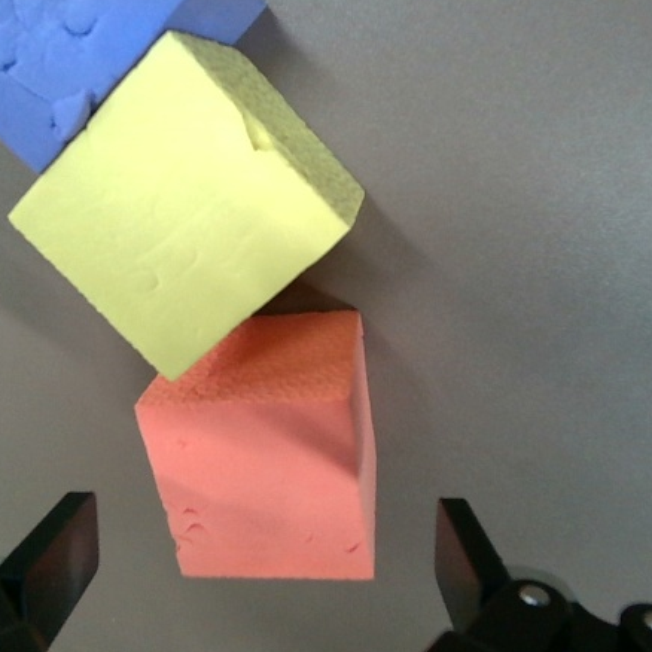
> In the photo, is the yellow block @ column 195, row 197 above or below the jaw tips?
Above
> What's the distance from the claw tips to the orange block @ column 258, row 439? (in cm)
3.0 cm
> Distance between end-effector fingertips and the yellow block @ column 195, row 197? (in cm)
9.5 cm
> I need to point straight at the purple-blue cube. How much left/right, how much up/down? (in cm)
Left 4.9 cm and up 12.6 cm
